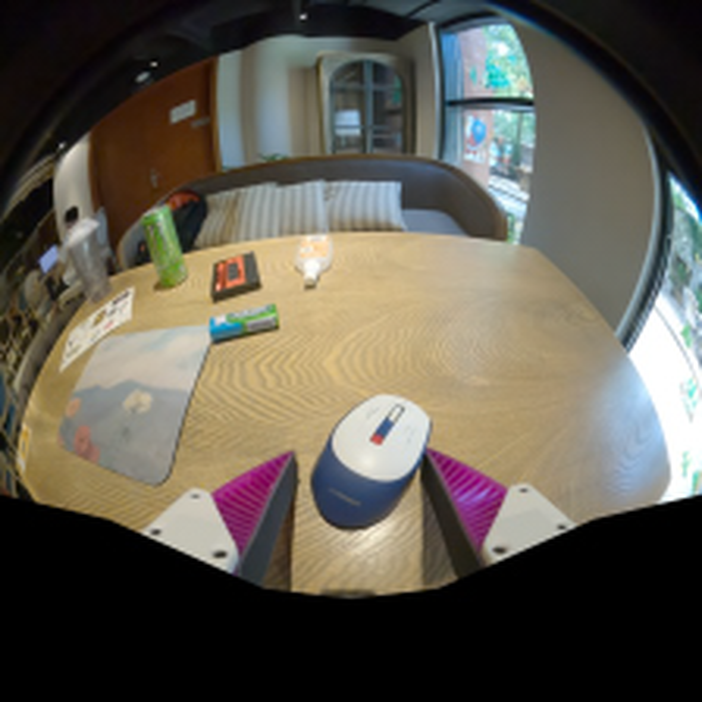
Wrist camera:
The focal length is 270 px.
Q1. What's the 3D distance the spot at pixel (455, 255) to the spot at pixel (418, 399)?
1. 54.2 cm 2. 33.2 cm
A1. 2.

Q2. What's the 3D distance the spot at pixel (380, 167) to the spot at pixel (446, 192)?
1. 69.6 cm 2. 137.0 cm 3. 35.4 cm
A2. 3.

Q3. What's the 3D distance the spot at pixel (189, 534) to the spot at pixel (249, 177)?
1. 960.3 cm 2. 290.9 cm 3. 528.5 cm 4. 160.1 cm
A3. 4.

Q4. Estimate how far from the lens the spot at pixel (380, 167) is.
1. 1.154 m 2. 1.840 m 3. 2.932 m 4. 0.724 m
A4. 1.

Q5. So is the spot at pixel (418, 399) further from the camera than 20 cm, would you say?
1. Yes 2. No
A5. 1.

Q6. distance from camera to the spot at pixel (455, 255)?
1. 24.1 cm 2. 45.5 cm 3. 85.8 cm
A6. 2.

